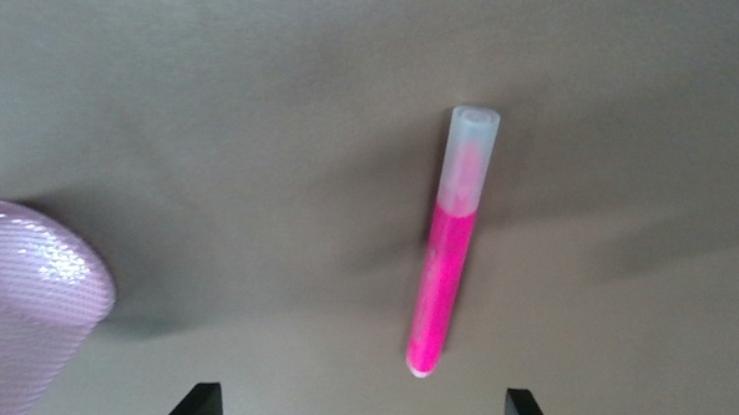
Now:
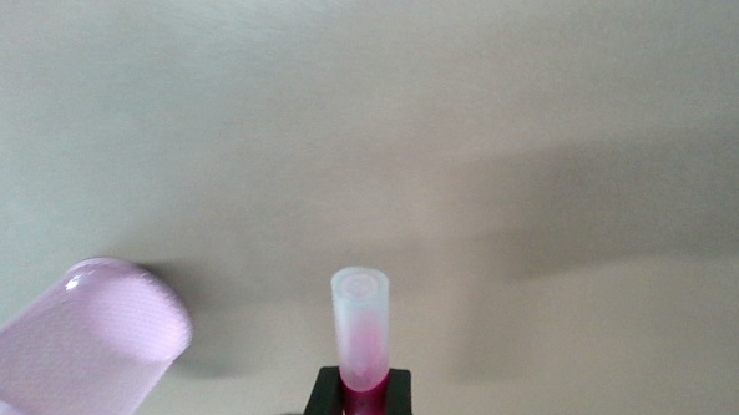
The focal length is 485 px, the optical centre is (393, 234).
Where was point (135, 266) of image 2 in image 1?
[18, 205]
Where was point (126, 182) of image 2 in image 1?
out of view
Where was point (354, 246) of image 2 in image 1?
[291, 128]
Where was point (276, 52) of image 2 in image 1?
out of view
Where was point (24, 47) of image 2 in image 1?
out of view
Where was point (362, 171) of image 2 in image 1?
[280, 6]
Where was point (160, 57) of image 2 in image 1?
out of view
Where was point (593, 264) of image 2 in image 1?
[619, 106]
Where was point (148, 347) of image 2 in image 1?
[47, 304]
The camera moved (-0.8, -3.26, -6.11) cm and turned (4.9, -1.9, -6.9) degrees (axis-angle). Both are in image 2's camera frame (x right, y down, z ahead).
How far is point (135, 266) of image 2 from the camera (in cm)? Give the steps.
Same point in image 1: (18, 205)
Lens distortion: small
With the camera's turn undone = (18, 205) rotated by (-4.9, 1.9, 6.9) degrees = (48, 204)
Parallax in x = 48 - 135 = -87 px
Pixels from centre = 48 - 393 = -345 px
Depth = (focal length * move right - pixels from centre * move ahead) / parallax = (485 * (-0.8) - (-345) * (-6.11)) / (-87) = (-388 - 2107.95) / (-87) = -2495.95 / (-87) = 28.7 cm
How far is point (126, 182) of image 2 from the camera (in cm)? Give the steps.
Same point in image 1: out of view, so can't triangulate
Depth by eye ~ 24.6 cm
